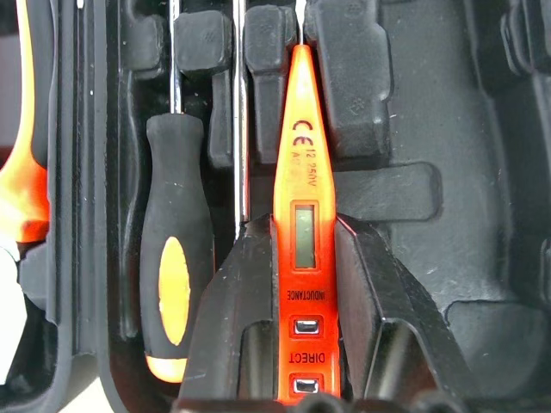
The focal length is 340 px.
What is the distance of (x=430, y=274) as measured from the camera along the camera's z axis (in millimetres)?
110

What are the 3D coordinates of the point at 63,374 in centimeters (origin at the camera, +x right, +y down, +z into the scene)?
(-6.4, 5.1, 10.3)

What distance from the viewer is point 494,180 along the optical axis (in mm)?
108

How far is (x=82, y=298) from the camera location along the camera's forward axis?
105 millimetres

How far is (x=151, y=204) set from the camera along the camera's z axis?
4.27 inches

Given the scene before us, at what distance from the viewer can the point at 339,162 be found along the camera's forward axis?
0.108 meters

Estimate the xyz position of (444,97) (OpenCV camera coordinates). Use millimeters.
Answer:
(56, -37, 113)

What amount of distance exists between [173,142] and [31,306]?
0.072 meters

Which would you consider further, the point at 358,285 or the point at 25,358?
the point at 25,358

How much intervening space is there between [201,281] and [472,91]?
0.351ft

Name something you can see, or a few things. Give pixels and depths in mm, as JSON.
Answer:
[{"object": "small all-orange screwdriver", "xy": [297, 112], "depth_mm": 96}]

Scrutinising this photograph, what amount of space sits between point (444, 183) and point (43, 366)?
0.147m

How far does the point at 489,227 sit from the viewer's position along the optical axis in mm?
108

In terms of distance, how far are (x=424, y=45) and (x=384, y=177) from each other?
48mm

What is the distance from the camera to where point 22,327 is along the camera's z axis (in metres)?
0.112

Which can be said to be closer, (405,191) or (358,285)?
(358,285)

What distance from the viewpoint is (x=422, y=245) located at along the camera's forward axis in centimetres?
11.1
